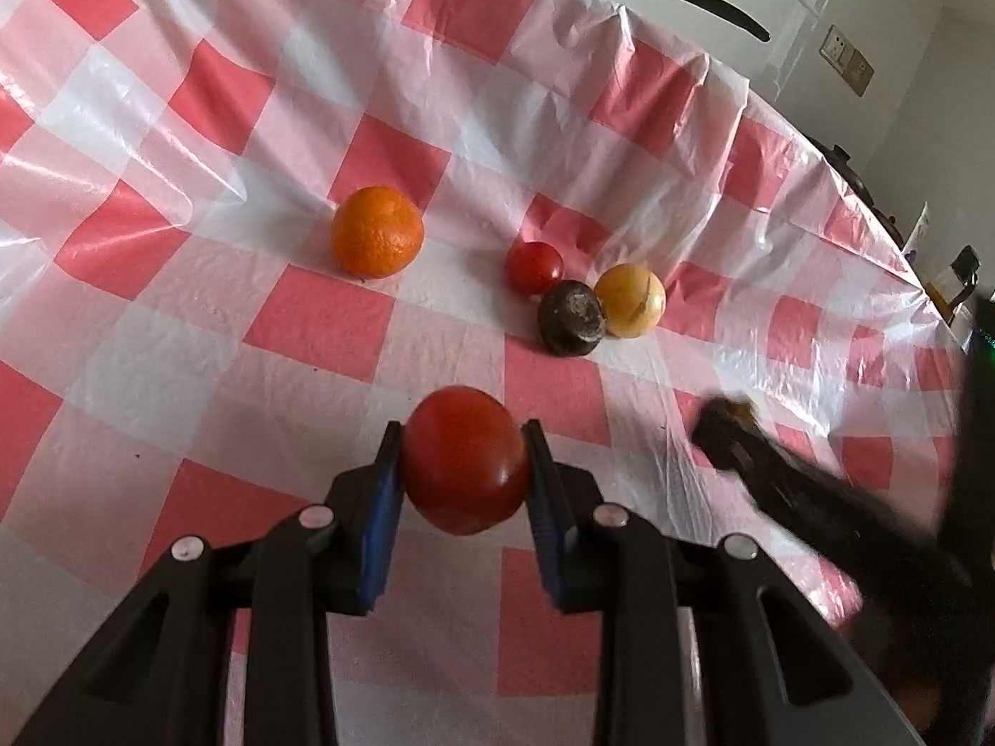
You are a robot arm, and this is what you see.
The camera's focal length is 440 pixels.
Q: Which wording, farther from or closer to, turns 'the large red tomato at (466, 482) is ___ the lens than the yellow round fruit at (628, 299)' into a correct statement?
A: closer to
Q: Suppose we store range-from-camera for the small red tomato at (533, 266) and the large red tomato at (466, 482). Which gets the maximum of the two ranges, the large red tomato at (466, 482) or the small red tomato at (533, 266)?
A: the small red tomato
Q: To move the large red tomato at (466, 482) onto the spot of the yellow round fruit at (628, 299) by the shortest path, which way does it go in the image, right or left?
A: right
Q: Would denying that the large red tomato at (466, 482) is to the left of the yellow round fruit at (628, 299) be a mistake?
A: yes
